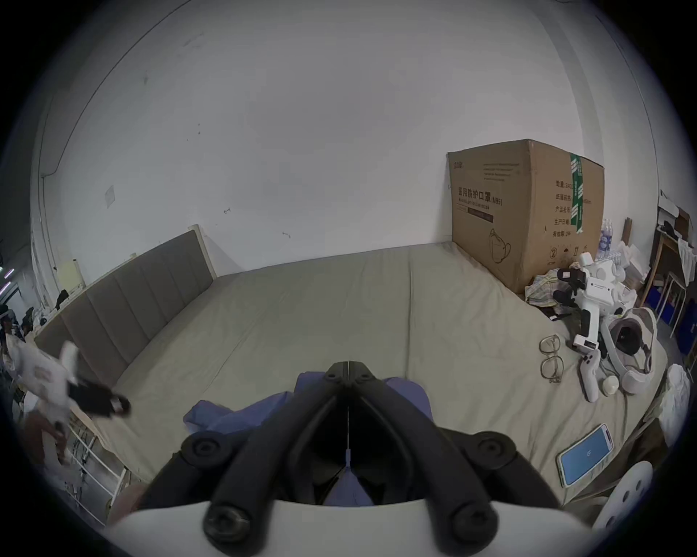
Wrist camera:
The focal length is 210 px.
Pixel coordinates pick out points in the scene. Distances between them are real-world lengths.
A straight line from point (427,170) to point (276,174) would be seventy-eight centimetres long.
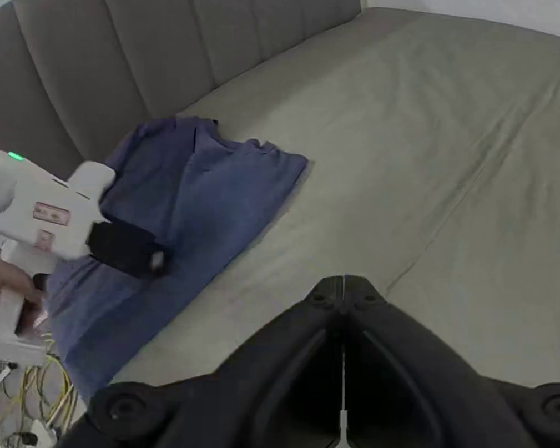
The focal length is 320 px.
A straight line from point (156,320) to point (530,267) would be thirty-nine centimetres long.
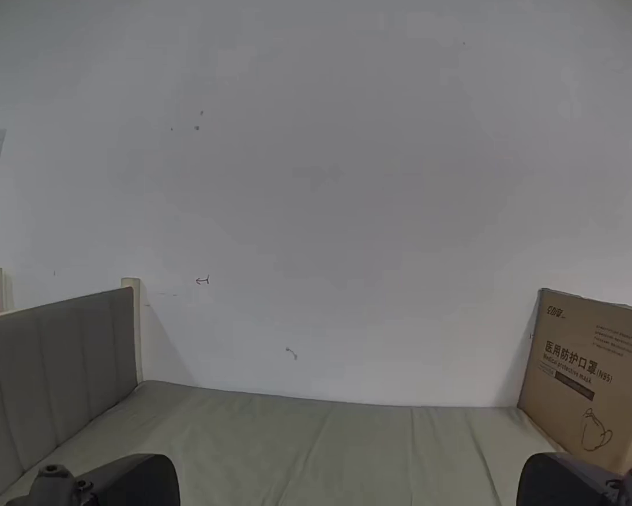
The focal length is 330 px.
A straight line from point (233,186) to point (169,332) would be fifty-six centimetres long.
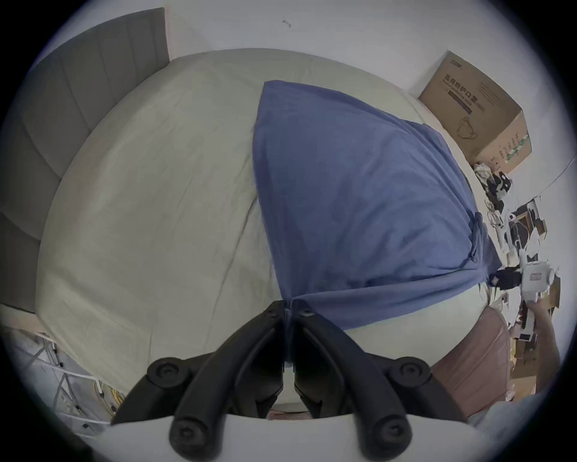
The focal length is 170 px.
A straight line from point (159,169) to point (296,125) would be twenty-two centimetres long.
